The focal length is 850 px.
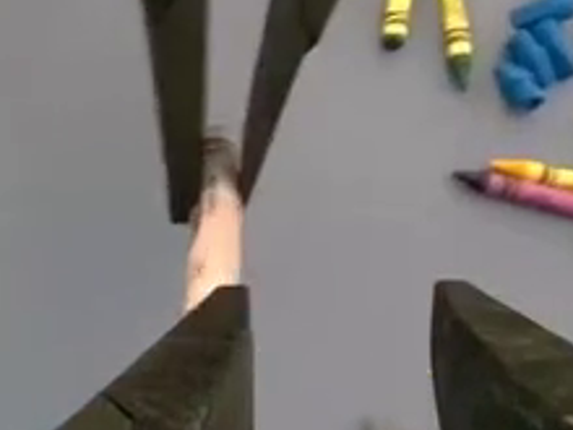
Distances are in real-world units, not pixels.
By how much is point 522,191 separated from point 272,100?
0.181 metres

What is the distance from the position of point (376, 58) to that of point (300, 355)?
123 millimetres

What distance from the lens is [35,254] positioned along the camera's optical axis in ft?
0.902

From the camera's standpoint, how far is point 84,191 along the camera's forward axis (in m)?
0.287

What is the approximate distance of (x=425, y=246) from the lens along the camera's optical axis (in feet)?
0.999

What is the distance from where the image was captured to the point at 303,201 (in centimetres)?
30.2

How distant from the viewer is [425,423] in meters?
0.279

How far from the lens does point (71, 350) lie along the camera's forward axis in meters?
0.265

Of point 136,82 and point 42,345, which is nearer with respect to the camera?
point 42,345

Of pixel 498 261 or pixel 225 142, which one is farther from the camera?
pixel 498 261

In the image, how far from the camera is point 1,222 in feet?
0.908

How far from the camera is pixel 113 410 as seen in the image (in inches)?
2.81

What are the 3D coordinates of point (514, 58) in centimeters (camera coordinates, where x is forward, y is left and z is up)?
(34.0, -9.0, 6.2)

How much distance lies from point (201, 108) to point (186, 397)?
89mm

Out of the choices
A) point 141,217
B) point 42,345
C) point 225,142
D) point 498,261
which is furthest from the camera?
point 498,261

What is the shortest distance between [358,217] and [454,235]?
3.6cm

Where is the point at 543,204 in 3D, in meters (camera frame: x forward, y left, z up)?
(0.316, -0.094, 0.004)

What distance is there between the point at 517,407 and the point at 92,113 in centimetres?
24.3

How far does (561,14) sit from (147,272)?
200 mm

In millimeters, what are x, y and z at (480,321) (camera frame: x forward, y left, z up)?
(93, -21, -11)

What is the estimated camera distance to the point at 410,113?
325mm

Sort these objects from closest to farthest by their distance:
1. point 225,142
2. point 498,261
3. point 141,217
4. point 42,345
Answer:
1. point 225,142
2. point 42,345
3. point 141,217
4. point 498,261
